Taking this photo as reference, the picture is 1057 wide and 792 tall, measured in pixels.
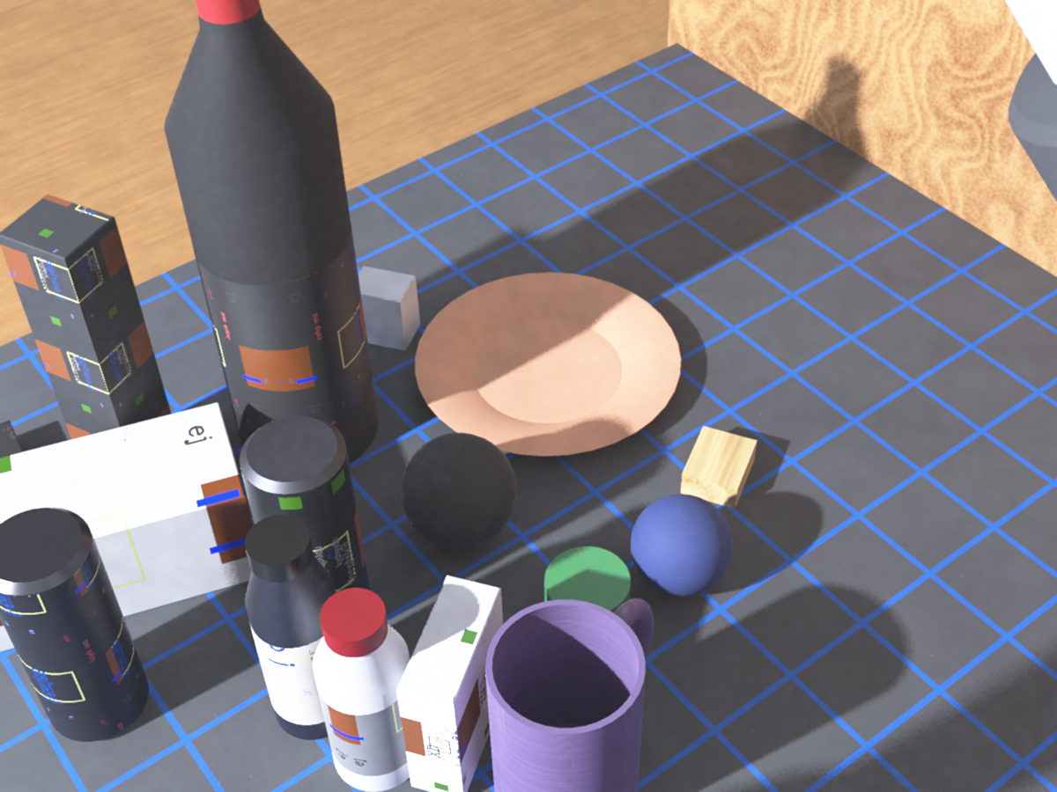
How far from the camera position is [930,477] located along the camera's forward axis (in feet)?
2.80

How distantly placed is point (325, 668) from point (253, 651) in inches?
5.24

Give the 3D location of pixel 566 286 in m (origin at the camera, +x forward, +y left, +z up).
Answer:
(0.967, -0.026, 0.075)

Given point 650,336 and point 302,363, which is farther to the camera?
point 650,336

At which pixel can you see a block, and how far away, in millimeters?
(389, 307), 918 millimeters

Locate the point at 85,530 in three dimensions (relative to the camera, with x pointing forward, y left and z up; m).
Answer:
(0.667, 0.209, -0.064)

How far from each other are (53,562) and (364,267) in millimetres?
347

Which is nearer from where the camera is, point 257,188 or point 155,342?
point 257,188

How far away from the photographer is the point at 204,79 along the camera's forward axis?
691mm

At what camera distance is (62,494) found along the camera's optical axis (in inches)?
30.12

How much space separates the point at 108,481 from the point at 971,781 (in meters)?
0.48

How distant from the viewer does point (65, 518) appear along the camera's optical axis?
26.38 inches

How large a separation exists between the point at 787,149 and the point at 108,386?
568mm

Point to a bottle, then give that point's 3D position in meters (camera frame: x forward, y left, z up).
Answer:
[288,619], at (0.664, 0.113, -0.105)

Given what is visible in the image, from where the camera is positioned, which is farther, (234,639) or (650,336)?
(650,336)

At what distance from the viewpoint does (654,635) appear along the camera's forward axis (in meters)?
0.78

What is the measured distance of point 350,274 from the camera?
31.14 inches

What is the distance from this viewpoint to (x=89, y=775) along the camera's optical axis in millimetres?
723

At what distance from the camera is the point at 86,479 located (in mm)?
772
